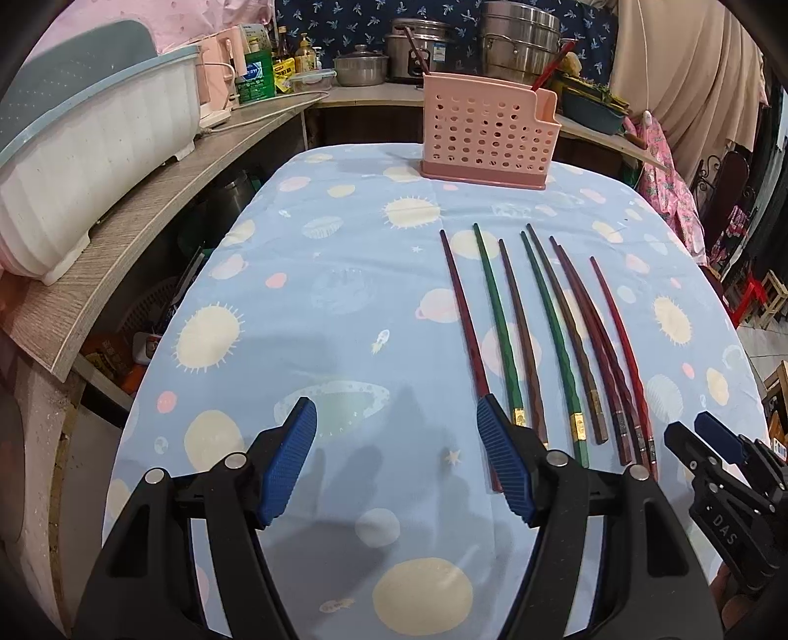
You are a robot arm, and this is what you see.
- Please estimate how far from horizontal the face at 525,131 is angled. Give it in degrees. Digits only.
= 87
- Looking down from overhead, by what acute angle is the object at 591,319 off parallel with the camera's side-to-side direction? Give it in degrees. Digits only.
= 88
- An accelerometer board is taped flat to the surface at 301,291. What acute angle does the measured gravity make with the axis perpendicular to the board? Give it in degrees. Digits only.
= 0
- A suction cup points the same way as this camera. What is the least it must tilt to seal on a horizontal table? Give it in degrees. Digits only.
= 38
